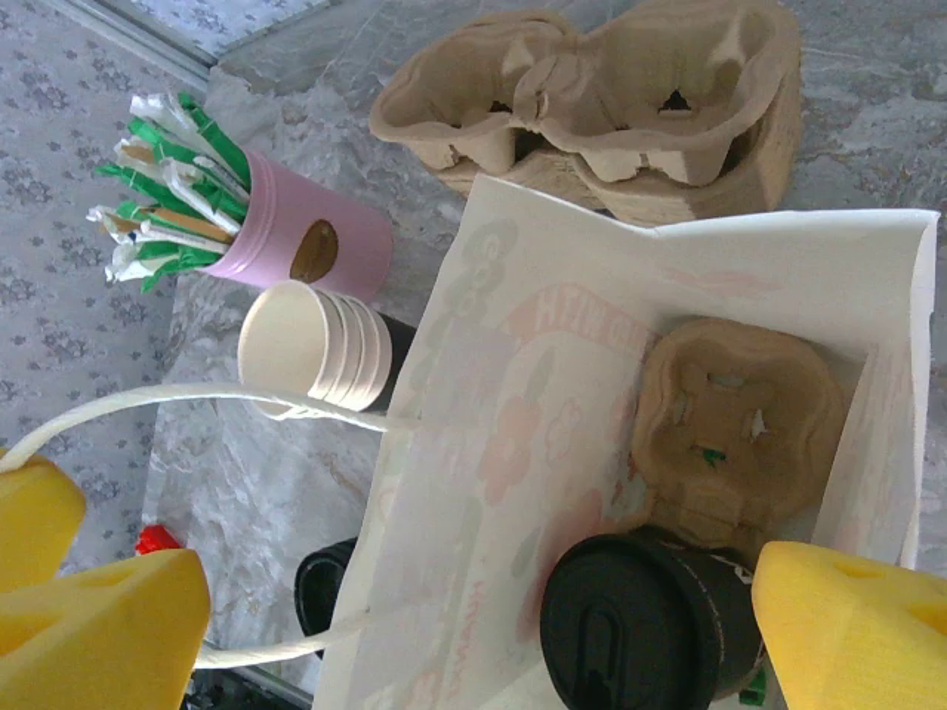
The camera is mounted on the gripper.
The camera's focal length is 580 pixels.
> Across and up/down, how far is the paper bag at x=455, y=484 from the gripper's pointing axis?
0.3 inches left / 2.1 inches down
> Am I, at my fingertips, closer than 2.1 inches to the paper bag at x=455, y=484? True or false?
false
